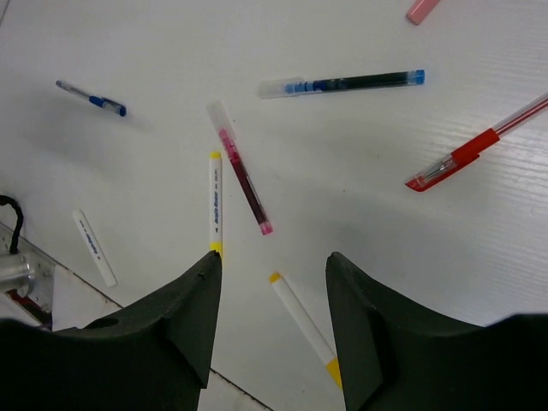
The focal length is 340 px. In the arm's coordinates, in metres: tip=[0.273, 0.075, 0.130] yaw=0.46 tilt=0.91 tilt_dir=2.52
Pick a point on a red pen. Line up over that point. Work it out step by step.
Red pen: at (217, 115)
Where the gripper would land: (368, 221)
Offset right in the picture ~ -0.151 m
Offset up in the picture ~ 0.101 m
Picture right, in the arm's axes = (cos(yaw), sin(yaw)) = (cos(0.46), sin(0.46)) = (0.896, 0.444)
Picture up, in the arm's axes = (-sin(yaw), cos(yaw)) = (-0.444, 0.896)
Move = offset right * picture right + offset up * picture up = -0.151 * (0.896, 0.444) + 0.101 * (-0.444, 0.896) = (-0.180, 0.023) m
Target = tip + move = (0.273, 0.075) + (-0.180, 0.023) = (0.093, 0.098) m
Distance to move = sqrt((-0.180)**2 + 0.023**2) = 0.181 m
Lined up before the move (within 0.02 m)? 0.181 >= 0.02, so no
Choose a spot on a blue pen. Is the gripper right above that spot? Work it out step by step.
Blue pen: at (99, 102)
Where the gripper would land: (368, 221)
Offset right in the picture ~ -0.334 m
Offset up in the picture ~ 0.134 m
Picture right, in the arm's axes = (cos(yaw), sin(yaw)) = (cos(0.46), sin(0.46)) = (0.896, 0.444)
Picture up, in the arm's axes = (-sin(yaw), cos(yaw)) = (-0.444, 0.896)
Move = offset right * picture right + offset up * picture up = -0.334 * (0.896, 0.444) + 0.134 * (-0.444, 0.896) = (-0.359, -0.028) m
Target = tip + move = (0.273, 0.075) + (-0.359, -0.028) = (-0.086, 0.047) m
Distance to move = sqrt((-0.359)**2 + (-0.028)**2) = 0.360 m
Lined up (within 0.02 m)? 0.360 >= 0.02, so no
